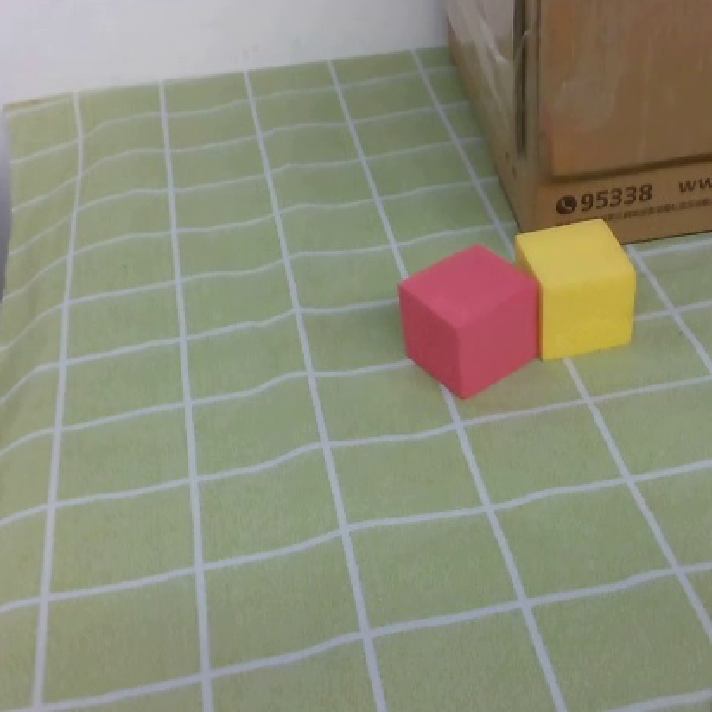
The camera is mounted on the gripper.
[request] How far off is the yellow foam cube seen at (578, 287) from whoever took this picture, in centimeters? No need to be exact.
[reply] Depth: 38 cm.
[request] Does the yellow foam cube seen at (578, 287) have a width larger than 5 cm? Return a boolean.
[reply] false
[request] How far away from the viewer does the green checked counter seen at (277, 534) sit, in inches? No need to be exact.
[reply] Somewhere near 14 in.
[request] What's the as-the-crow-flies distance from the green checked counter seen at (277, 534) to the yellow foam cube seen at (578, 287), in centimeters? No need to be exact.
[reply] approx 14 cm
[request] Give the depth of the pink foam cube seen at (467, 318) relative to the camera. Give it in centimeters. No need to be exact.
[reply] Around 37 cm.
